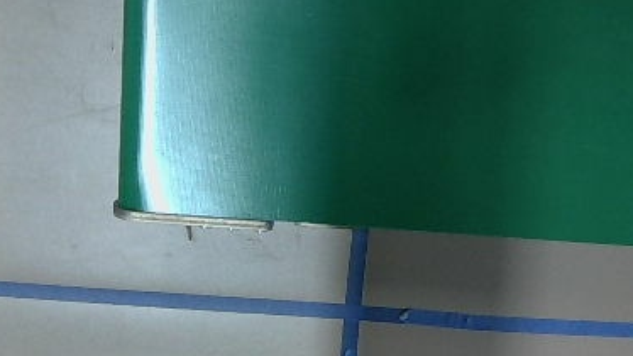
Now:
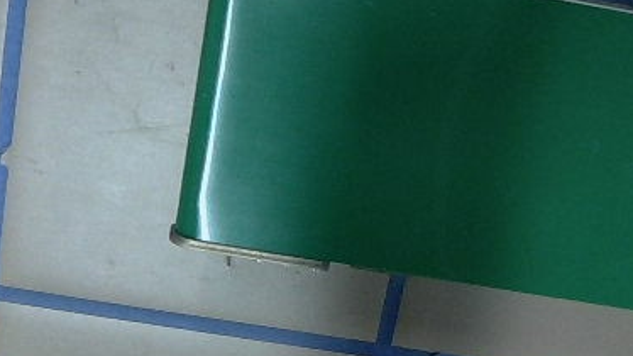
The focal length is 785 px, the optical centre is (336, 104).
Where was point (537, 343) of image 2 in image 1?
[511, 291]
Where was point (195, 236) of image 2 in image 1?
[139, 208]
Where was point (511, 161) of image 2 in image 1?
[447, 103]
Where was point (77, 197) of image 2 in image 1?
[35, 185]
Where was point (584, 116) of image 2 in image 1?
[516, 50]
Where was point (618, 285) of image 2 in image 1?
[571, 220]
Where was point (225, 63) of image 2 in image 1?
[148, 32]
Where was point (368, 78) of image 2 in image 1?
[292, 33]
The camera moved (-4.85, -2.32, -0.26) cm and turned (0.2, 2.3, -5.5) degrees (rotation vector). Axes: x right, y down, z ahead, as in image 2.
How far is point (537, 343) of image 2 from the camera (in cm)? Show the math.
Same point in image 1: (511, 291)
Lens distortion: small
Corrected for the turn = (511, 291) rotated by (-0.2, -2.3, 5.5) degrees = (460, 307)
Disparity in x = 460 − 537 = -77 px
Pixels from centre = 460 − 336 = 124 px
Depth = (focal length × move right − pixels from centre × move ahead) / disparity = (785 × (-4.85) − 124 × (-0.26)) / (-77) = (-3807.25 − (-32.24)) / (-77) = -3775.01 / (-77) = 49.0 cm
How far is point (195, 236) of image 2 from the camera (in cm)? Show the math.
Same point in image 1: (139, 208)
Lens distortion: small
Corrected for the turn = (139, 208) rotated by (-0.2, -2.3, 5.5) degrees = (96, 191)
Disparity in x = 96 − 195 = -99 px
Pixels from centre = 96 − 336 = -240 px
Depth = (focal length × move right − pixels from centre × move ahead) / disparity = (785 × (-4.85) − (-240) × (-0.26)) / (-99) = (-3807.25 − 62.4) / (-99) = -3869.65 / (-99) = 39.1 cm
